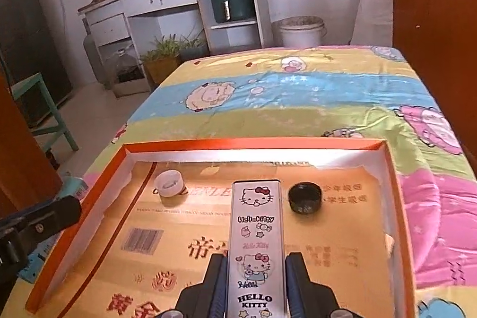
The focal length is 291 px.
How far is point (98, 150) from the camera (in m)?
1.459
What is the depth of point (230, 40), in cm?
169.8
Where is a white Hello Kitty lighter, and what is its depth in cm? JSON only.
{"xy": [257, 259], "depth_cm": 12.0}
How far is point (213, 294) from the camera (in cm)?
9.2
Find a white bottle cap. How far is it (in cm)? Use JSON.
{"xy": [169, 183], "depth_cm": 29.3}
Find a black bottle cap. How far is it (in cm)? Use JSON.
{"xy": [304, 197], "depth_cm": 25.0}
